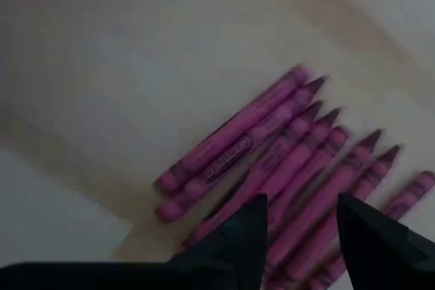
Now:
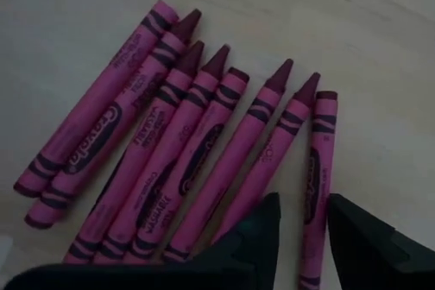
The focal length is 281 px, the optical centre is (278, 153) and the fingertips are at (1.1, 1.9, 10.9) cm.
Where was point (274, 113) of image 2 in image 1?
[361, 168]
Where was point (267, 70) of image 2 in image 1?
[363, 134]
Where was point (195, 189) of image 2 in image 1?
[291, 214]
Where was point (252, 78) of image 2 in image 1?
[350, 138]
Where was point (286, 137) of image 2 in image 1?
[368, 189]
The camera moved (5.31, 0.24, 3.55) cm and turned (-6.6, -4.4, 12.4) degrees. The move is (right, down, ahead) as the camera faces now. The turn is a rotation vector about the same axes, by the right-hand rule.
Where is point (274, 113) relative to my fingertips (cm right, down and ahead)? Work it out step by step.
Same point in image 1: (361, 168)
Lens distortion: small
Without the rotation = (361, 168) rotated by (6.6, 4.4, -12.4) degrees = (383, 115)
Parallax in x = 383 - 274 = 109 px
Pixels from centre = 383 - 278 = 105 px
Depth = (focal length * move right - pixels from centre * move ahead) / parallax = (281 * 5.31 - 105 * 3.55) / 109 = (1492.11 - 372.75) / 109 = 1119.36 / 109 = 10.3 cm
Right of the camera = (x - centre x) * depth / focal length = (274 - 278) * 10.3 / 281 = -0.1 cm
Down from the camera = (y - centre y) * depth / focal length = (113 - 153) * 10.3 / 281 = -1.5 cm
From the fingertips = (right, down, depth) - fingertips = (-0.1, -1.5, 10.3) - (1.1, 1.9, 10.9) = (-1.2, -3.4, -0.6) cm
Would the fingertips close on that exact spot? no
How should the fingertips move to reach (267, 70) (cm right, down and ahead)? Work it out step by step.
Same point in image 1: (363, 134)
Lens distortion: small
Without the rotation = (363, 134) rotated by (6.6, 4.4, -12.4) degrees = (379, 79)
Parallax in x = 379 - 267 = 112 px
Pixels from centre = 379 - 278 = 101 px
Depth = (focal length * move right - pixels from centre * move ahead) / parallax = (281 * 5.31 - 101 * 3.55) / 112 = (1492.11 - 358.55) / 112 = 1133.56 / 112 = 10.1 cm
Right of the camera = (x - centre x) * depth / focal length = (267 - 278) * 10.1 / 281 = -0.4 cm
Down from the camera = (y - centre y) * depth / focal length = (70 - 153) * 10.1 / 281 = -3.0 cm
From the fingertips = (right, down, depth) - fingertips = (-0.4, -3.0, 10.1) - (1.1, 1.9, 10.9) = (-1.5, -4.9, -0.8) cm
Would the fingertips close on that exact spot? no
